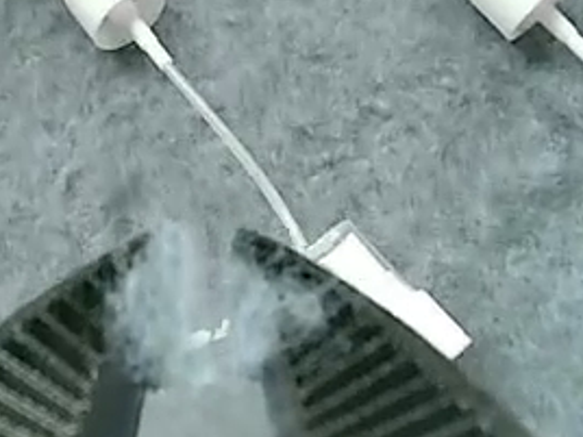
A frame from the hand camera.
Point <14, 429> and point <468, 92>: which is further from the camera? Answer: point <468, 92>
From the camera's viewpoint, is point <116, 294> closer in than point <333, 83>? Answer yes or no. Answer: yes
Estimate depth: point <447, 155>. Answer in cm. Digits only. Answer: 25.9
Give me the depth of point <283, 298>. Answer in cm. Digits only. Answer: 11.5
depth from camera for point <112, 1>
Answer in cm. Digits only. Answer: 24.8
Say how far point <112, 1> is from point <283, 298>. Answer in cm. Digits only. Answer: 15.5
